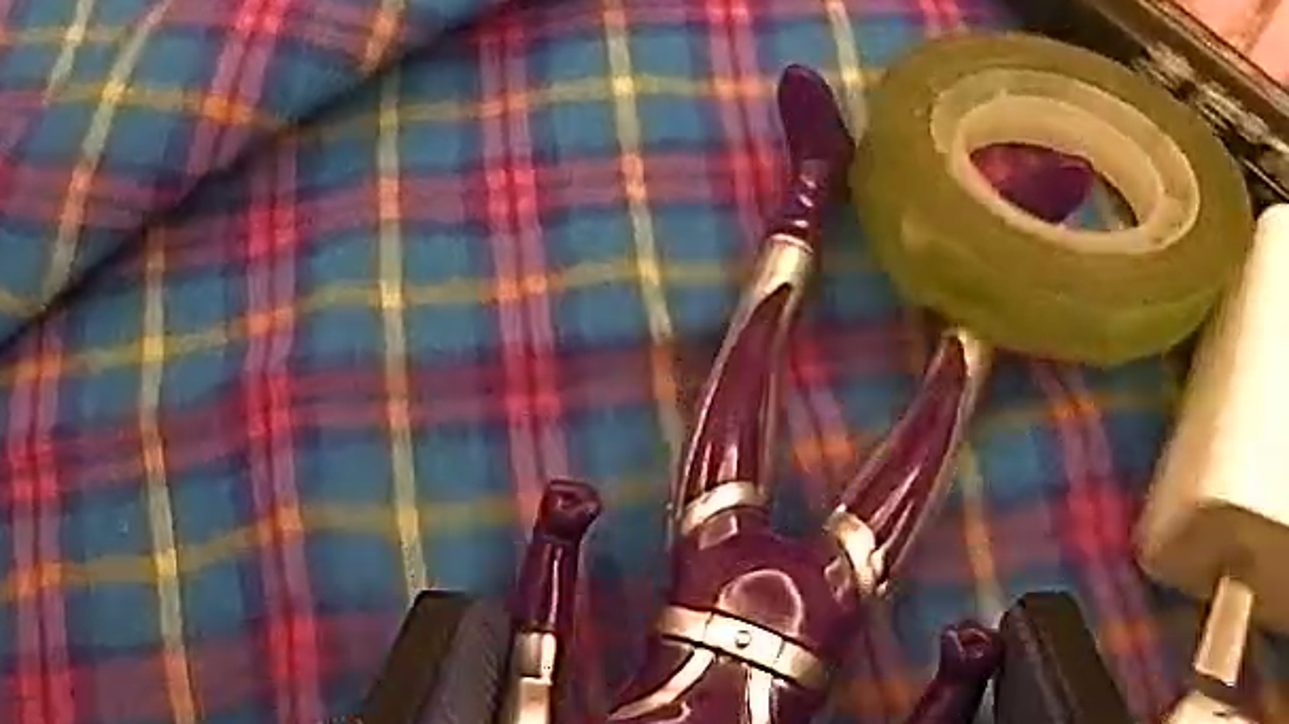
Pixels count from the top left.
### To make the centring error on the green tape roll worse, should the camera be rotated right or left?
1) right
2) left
2

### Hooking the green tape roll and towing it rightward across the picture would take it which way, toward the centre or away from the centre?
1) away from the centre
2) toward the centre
1

